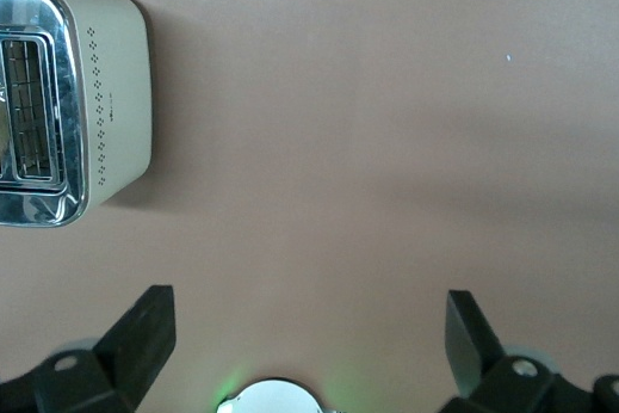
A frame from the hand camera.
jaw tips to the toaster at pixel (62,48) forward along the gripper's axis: 28.5 centimeters
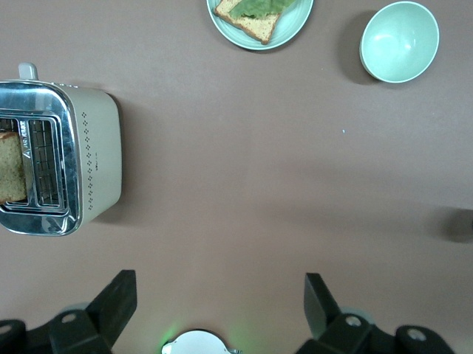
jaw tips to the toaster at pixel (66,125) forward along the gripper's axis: 28.2 centimeters
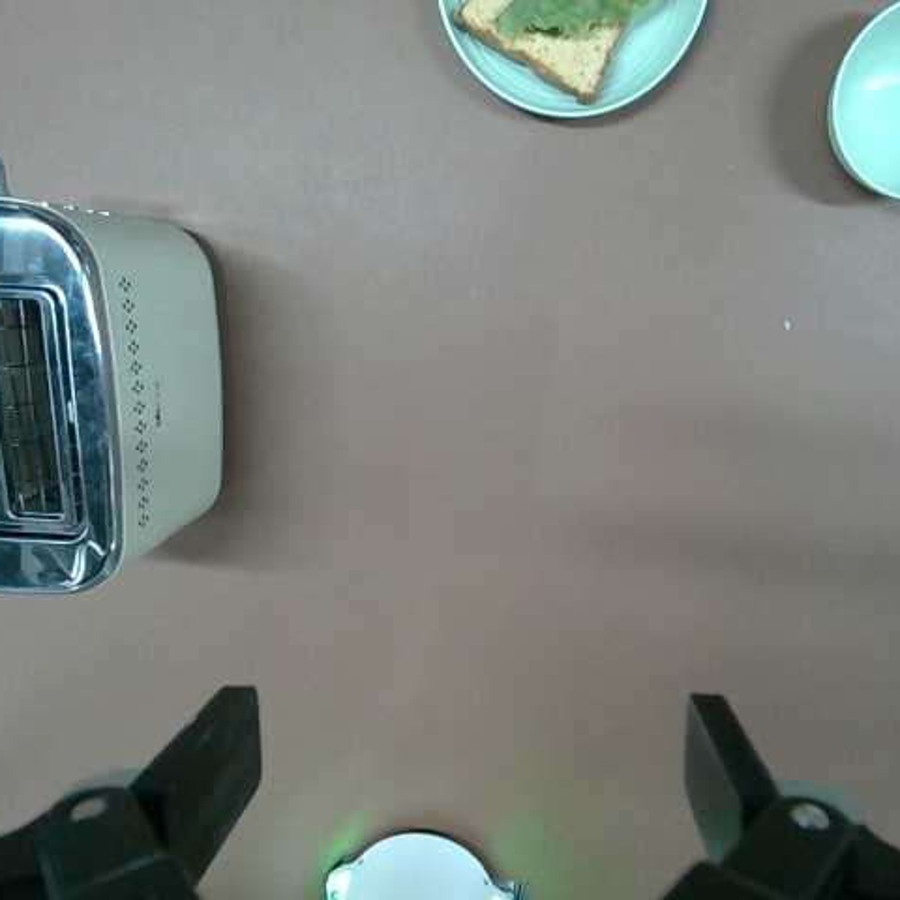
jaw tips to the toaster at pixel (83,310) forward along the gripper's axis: 28.1 centimeters
